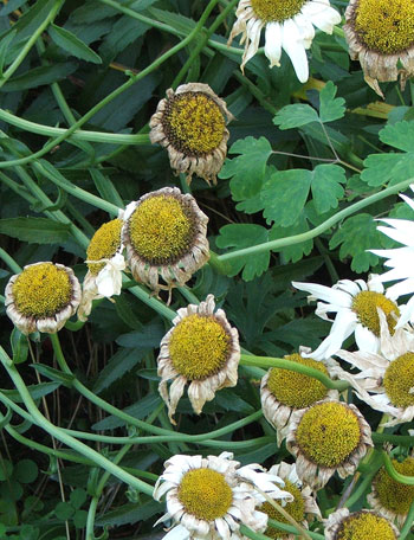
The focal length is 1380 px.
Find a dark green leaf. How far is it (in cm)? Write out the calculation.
Position in the image: (72, 44)
Opposite edges: (49, 27), (101, 63)
Span in pixels = sqrt((101 - 49)^2 + (63 - 27)^2) = 63 px
Actual span ≈ 2.9 cm
Distance from the camera = focal length * actual span / span in pixels = 1380 * 2.9 / 63 = 63.5 cm
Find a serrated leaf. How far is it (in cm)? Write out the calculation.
Position in the image: (246, 167)
Opposite edges: (235, 200), (256, 139)
Span in pixels = sqrt((256 - 235)^2 + (200 - 139)^2) = 65 px
Actual span ≈ 2.9 cm
Distance from the camera = focal length * actual span / span in pixels = 1380 * 2.9 / 65 = 61.6 cm
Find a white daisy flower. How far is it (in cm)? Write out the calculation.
Position in the image: (351, 313)
Opposite edges: (315, 312), (399, 313)
Span in pixels = sqrt((399 - 315)^2 + (313 - 312)^2) = 84 px
Actual span ≈ 3.4 cm
Distance from the camera = focal length * actual span / span in pixels = 1380 * 3.4 / 84 = 55.9 cm
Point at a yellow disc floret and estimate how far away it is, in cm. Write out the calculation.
Position in the image: (161, 230)
Opposite edges: (160, 263), (163, 195)
Span in pixels = sqrt((163 - 160)^2 + (263 - 195)^2) = 68 px
Actual span ≈ 2.5 cm
Distance from the camera = focal length * actual span / span in pixels = 1380 * 2.5 / 68 = 50.7 cm
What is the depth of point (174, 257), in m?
0.517
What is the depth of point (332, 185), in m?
0.589
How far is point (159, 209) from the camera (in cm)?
51.6
